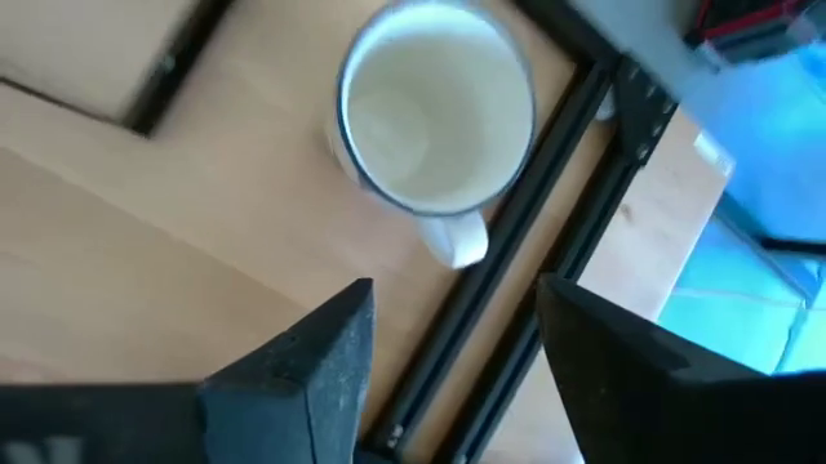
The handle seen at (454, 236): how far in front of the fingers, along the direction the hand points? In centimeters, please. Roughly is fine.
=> roughly 7 cm
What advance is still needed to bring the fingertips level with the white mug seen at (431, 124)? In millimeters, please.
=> roughly 177 mm
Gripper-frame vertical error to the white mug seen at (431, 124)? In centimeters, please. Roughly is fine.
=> up by 3 cm
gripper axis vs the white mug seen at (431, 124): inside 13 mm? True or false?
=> false
